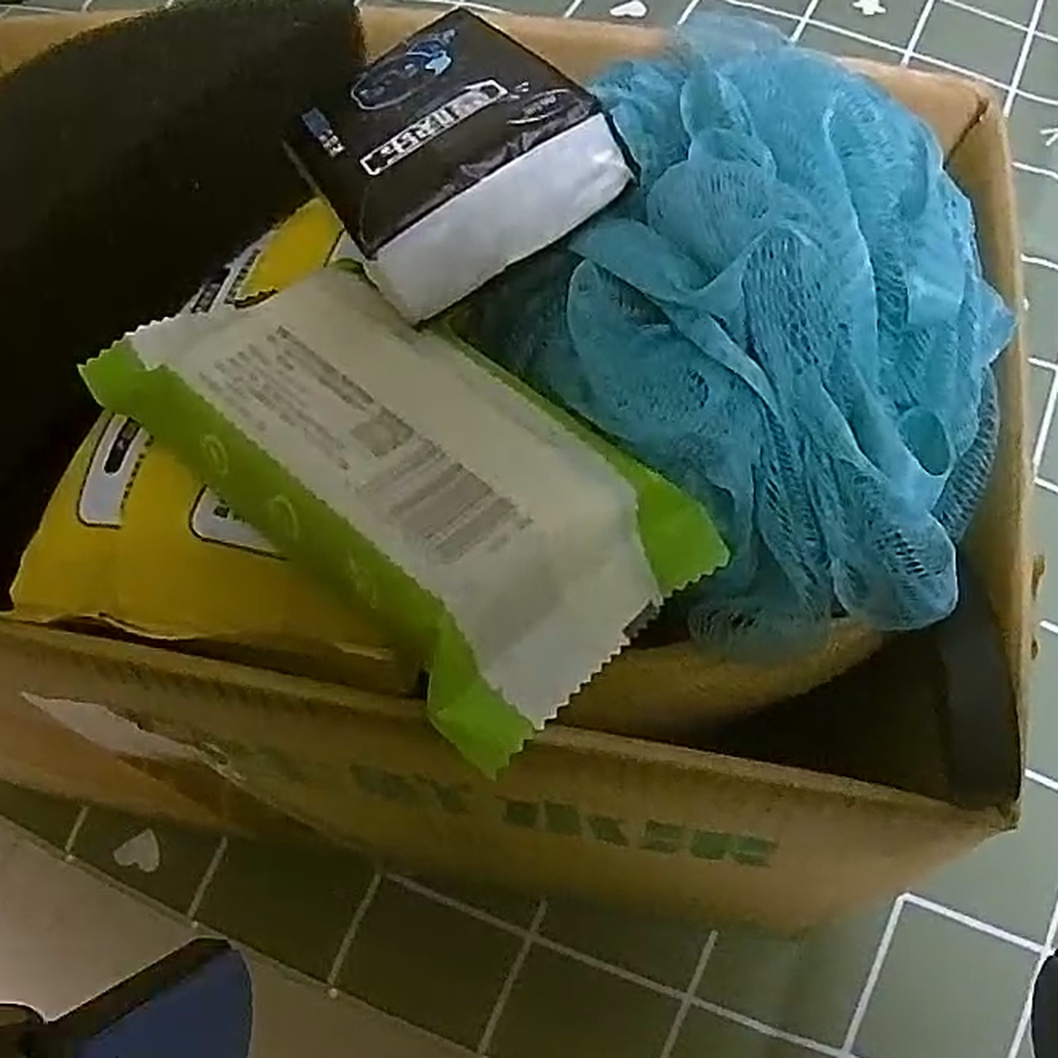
Judging by the photo, is the yellow pack at (x=149, y=548) more to the left or more to the right than the green-edged wet wipes pack at (x=404, y=477)?
Answer: left
Is the width of the green-edged wet wipes pack at (x=404, y=477) too great for fingers that open to 110 mm?
Answer: no
To move the green-edged wet wipes pack at (x=404, y=477) onto the spot where the black foam sponge at (x=88, y=197) is, which way and how far in camera left/right, up/down and forward/back? Measure in mm. A rough figure will do. Positive means right and up and forward.
Answer: (-66, 58, 10)
Which way along the image's horizontal axis does the black tissue pack at (x=474, y=162) need to go to meet the black foam sponge? Reply with left or right.
Answer: left
The yellow pack at (x=149, y=548) doesn't move. Which direction in the frame, up or down, does the black foam sponge have to travel to reach it?
Answer: down
